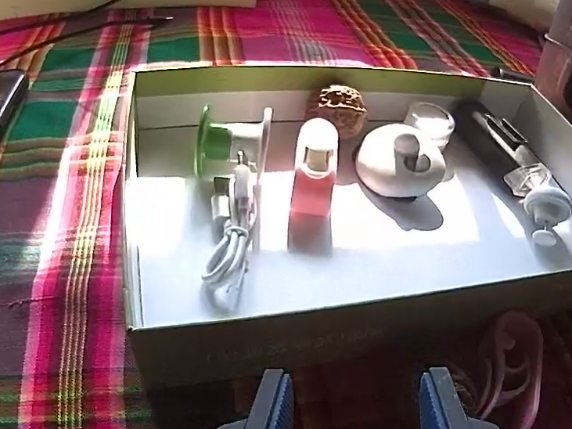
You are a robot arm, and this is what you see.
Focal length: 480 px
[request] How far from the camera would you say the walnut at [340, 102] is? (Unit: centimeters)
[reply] 23.0 centimeters from the camera.
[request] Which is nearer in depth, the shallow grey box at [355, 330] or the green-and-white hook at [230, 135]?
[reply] Going with the shallow grey box.
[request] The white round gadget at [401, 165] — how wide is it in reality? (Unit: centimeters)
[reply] My estimate is 4.0 centimeters.
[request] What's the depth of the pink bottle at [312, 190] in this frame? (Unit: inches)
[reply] Around 7.7 inches.
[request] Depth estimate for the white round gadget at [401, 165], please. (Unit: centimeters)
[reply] I'd say 22.1 centimeters.
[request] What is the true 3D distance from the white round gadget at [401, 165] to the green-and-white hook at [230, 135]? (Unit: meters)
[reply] Around 0.079 meters.
